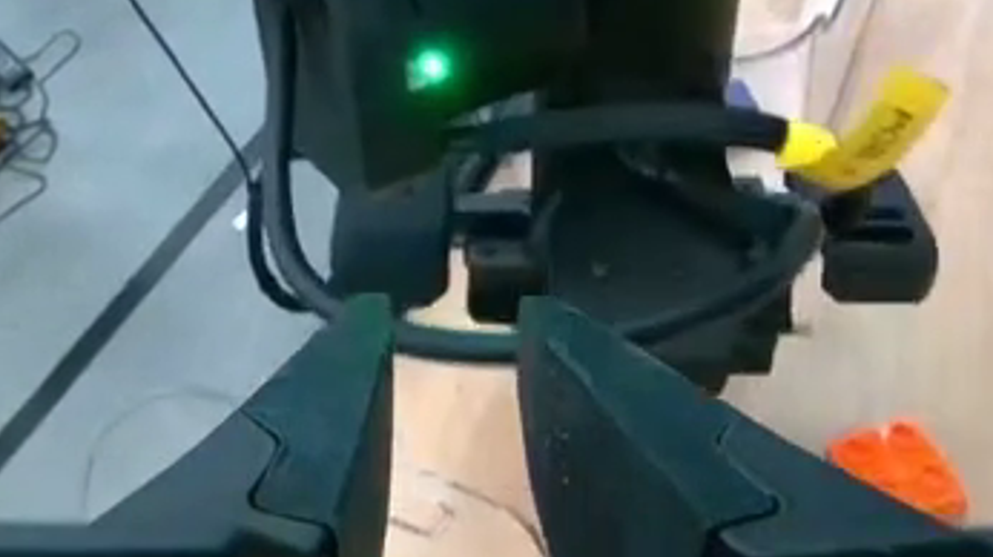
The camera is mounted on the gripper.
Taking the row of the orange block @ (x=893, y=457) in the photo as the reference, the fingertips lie above it.
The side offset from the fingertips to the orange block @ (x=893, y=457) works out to 16.6 cm to the right.
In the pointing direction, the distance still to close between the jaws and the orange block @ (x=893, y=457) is 16.5 cm.
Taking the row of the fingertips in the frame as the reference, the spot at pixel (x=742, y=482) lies below it.
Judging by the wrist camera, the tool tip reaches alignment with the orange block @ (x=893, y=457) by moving down.
